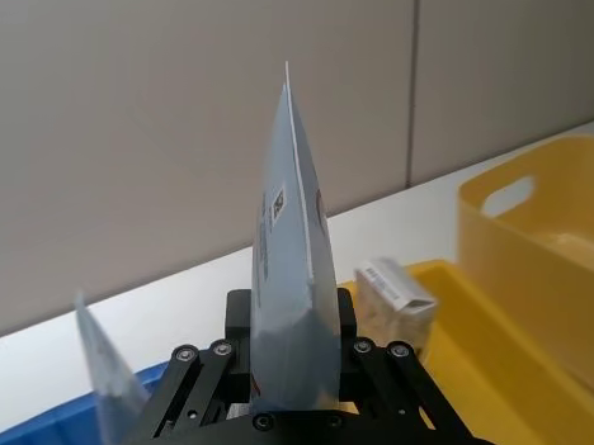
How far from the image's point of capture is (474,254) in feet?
1.513

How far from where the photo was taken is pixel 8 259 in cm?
46.2

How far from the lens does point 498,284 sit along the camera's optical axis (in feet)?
1.483

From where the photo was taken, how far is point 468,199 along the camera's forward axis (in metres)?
0.488

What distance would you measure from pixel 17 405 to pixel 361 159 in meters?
0.470

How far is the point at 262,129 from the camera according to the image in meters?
0.550

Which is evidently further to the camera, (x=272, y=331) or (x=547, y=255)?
(x=547, y=255)

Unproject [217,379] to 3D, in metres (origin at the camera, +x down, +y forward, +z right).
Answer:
(0.046, 0.142, -0.023)

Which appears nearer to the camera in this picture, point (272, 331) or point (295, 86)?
point (272, 331)

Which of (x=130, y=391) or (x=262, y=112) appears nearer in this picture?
(x=130, y=391)

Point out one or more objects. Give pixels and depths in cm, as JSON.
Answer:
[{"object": "tube", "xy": [291, 261], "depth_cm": 12.7}]

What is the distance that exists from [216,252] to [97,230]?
0.486 ft

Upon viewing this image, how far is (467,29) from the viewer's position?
640 mm

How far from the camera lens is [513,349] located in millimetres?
390

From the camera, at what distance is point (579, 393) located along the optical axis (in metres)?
0.340

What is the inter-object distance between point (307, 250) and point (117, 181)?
0.407 metres

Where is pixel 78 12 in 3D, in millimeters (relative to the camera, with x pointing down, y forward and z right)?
(-170, 400, -176)

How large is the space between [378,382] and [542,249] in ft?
0.970
